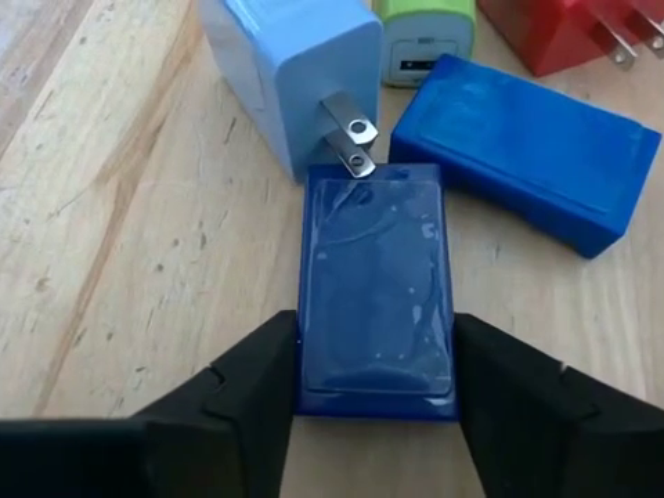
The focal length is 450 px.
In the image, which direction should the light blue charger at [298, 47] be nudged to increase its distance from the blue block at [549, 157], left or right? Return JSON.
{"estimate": "left"}
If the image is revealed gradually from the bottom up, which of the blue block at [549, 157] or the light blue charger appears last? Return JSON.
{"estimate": "the light blue charger"}
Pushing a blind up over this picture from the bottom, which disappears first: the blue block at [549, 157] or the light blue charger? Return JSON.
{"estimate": "the blue block"}
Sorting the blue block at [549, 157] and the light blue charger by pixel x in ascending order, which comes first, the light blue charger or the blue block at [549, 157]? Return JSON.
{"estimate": "the light blue charger"}
